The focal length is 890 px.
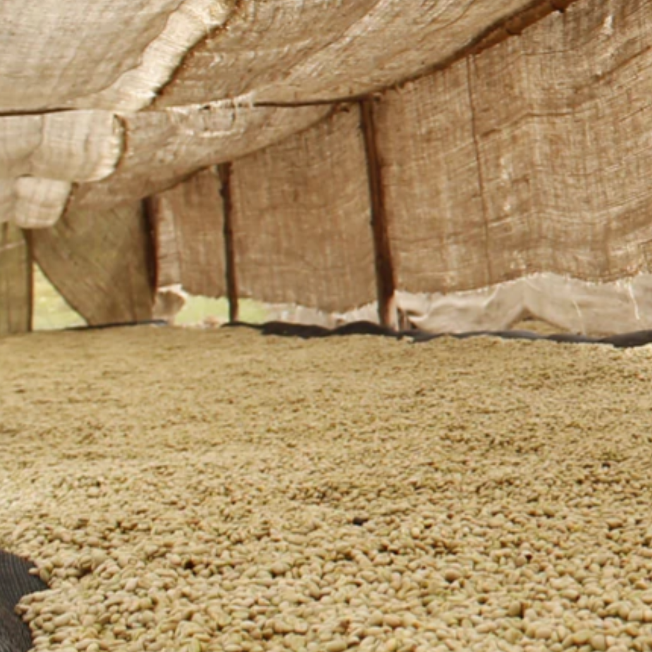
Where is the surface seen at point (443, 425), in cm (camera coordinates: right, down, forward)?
(36, 30, 268)

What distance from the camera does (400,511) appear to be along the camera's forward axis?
77.6 inches

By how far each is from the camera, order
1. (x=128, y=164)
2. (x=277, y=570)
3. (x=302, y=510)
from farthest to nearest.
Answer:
(x=128, y=164) → (x=302, y=510) → (x=277, y=570)

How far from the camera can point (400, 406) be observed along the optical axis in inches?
119

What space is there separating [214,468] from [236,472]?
3.6 inches

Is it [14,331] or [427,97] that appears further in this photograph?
[14,331]

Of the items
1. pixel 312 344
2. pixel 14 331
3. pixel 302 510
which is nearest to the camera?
pixel 302 510

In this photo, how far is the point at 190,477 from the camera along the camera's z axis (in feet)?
7.82

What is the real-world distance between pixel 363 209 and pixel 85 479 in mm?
3841

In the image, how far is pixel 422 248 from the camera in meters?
5.41

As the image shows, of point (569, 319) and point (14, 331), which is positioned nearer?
point (569, 319)

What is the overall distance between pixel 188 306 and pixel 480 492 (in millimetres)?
12278

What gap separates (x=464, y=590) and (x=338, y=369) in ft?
7.88

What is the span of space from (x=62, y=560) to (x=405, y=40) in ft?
9.97

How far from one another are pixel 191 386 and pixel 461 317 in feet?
6.38

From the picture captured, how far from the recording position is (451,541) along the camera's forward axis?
1768 millimetres

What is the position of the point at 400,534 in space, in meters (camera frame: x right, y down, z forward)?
(0.15, 0.43, 1.82)

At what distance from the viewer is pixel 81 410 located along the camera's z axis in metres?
3.57

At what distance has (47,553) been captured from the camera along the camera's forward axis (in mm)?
1904

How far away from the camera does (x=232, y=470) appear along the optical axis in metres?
2.40

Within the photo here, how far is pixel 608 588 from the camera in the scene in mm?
1486

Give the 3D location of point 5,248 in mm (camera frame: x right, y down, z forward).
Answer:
(-3143, -749, 8950)

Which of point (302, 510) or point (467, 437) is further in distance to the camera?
point (467, 437)
